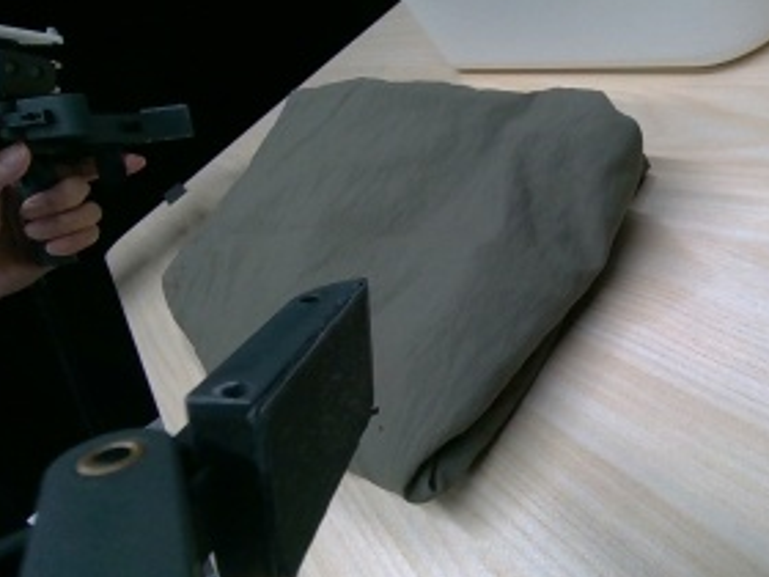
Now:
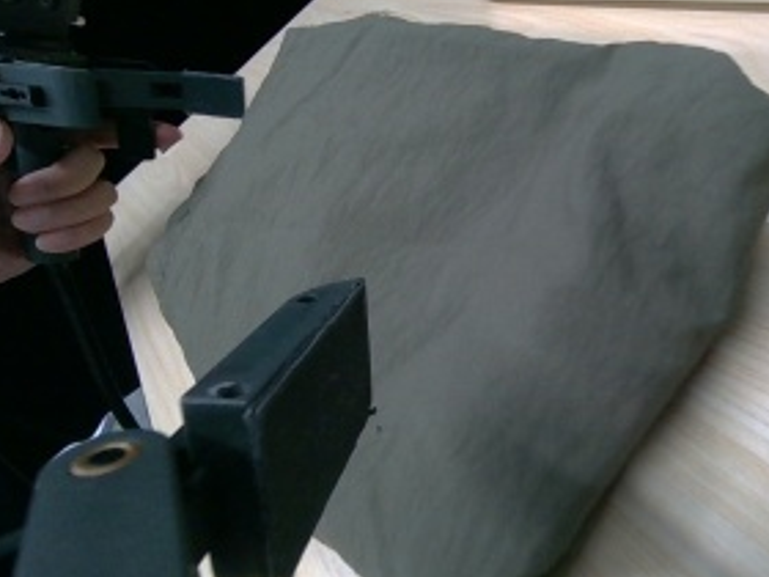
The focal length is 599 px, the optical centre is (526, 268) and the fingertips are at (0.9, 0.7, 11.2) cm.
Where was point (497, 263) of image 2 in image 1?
[444, 241]
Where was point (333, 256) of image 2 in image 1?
[323, 249]
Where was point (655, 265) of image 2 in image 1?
[551, 230]
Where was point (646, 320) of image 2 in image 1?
[542, 264]
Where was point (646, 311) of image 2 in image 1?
[543, 259]
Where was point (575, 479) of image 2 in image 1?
[492, 375]
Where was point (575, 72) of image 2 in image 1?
[507, 112]
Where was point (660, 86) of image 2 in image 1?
[558, 114]
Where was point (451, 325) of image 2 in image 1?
[409, 286]
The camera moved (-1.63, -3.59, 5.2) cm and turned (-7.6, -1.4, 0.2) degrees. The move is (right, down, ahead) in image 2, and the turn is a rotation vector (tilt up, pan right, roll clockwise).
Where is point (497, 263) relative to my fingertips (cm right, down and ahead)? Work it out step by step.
In image 1: (444, 241)
Lens distortion: small
Without the rotation = (444, 241) rotated by (7.6, 1.4, -0.2) degrees = (458, 161)
Parallax in y = 161 - 263 = -102 px
Pixels from centre = 161 - 268 = -107 px
Depth = (focal length * move down - pixels from centre * move ahead) / parallax = (599 * (-3.59) - (-107) * 5.2) / (-102) = (-2150.41 - (-556.4)) / (-102) = -1594.01 / (-102) = 15.6 cm
Right of the camera = (x - centre x) * depth / focal length = (497 - 526) * 15.6 / 599 = -0.8 cm
Down from the camera = (y - centre y) * depth / focal length = (263 - 268) * 15.6 / 599 = -0.1 cm
From the fingertips = (right, down, depth) - fingertips = (-0.8, -0.1, 15.6) - (0.9, 0.7, 11.2) = (-1.7, -0.8, 4.4) cm
Would closing now pinch that exact spot? no
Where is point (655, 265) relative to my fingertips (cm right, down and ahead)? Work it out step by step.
In image 1: (551, 230)
Lens distortion: small
Without the rotation = (551, 230) rotated by (7.6, 1.4, -0.2) degrees = (566, 149)
Parallax in y = 149 - 265 = -116 px
Pixels from centre = 149 - 268 = -119 px
Depth = (focal length * move down - pixels from centre * move ahead) / parallax = (599 * (-3.59) - (-119) * 5.2) / (-116) = (-2150.41 - (-618.8)) / (-116) = -1531.61 / (-116) = 13.2 cm
Right of the camera = (x - centre x) * depth / focal length = (655 - 526) * 13.2 / 599 = 2.8 cm
Down from the camera = (y - centre y) * depth / focal length = (265 - 268) * 13.2 / 599 = -0.1 cm
From the fingertips = (right, down, depth) - fingertips = (2.8, -0.1, 13.2) - (0.9, 0.7, 11.2) = (1.9, -0.8, 2.0) cm
Would closing now pinch that exact spot? no
